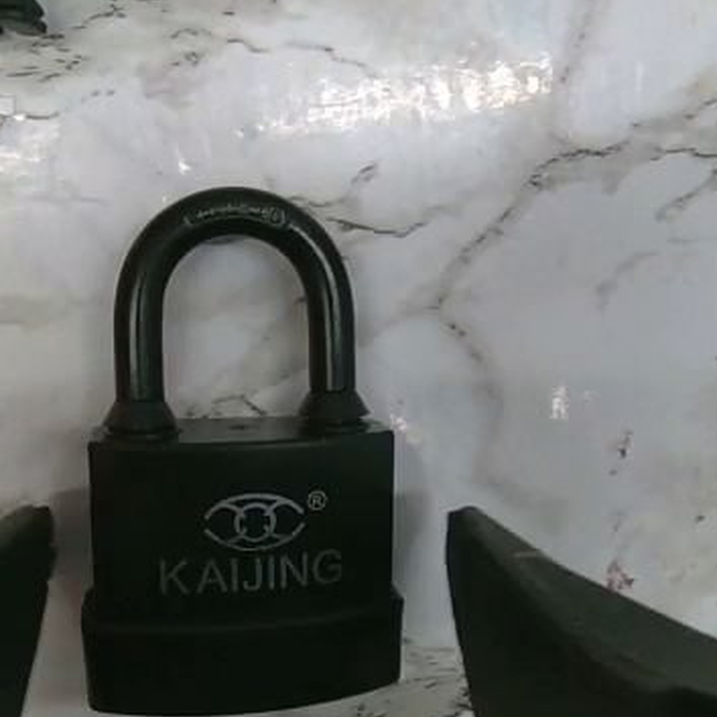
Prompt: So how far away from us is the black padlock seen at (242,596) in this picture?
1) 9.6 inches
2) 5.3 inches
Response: 2

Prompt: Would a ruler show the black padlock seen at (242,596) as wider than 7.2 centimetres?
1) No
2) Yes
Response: 1

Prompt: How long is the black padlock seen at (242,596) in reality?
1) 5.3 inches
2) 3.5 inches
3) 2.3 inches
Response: 2

